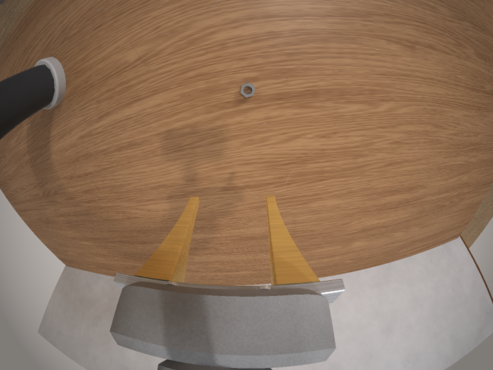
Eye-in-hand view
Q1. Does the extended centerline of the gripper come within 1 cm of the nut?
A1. nope

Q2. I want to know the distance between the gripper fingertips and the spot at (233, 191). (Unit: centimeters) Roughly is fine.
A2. 20

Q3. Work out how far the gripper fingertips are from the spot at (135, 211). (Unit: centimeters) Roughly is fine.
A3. 33

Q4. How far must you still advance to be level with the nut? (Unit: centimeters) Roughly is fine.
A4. 15

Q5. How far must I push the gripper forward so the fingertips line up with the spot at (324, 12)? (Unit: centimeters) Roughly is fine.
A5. 15

